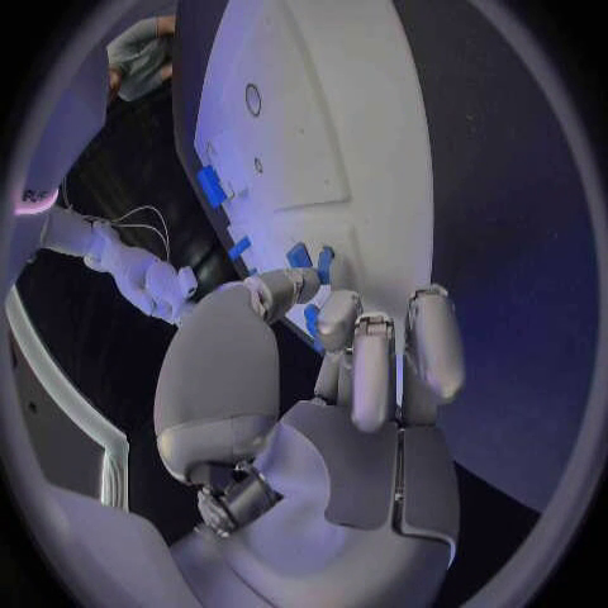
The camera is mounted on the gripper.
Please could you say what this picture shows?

It shows a robot's grey hand reaching towards a pale panel with small blue pieces, with a second robotic hand nearby.

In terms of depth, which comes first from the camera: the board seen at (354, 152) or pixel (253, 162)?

The board seen at (354, 152).

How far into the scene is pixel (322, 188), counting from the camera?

~10.4 cm.

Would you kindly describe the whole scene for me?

A grey robotic hand with jointed fingers reaches up from the bottom of the view towards a pale panel with small coloured pieces on it. Another pale robotic hand is visible on the left, and part of a person's hand appears near the top left. The surroundings are mostly dark, and the view has a rounded dark border.

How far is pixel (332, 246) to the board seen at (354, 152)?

~6.1 cm.

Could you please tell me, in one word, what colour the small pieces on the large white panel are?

Blue

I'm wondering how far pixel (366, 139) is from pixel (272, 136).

~7.2 cm.

